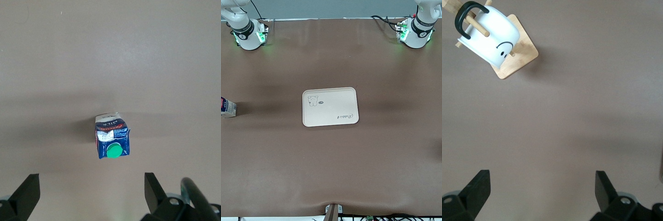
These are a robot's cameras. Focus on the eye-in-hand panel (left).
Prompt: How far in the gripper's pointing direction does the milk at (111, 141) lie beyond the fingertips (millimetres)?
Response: Around 201 millimetres to go.

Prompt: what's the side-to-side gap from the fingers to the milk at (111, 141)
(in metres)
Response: Approximately 0.029 metres to the right.

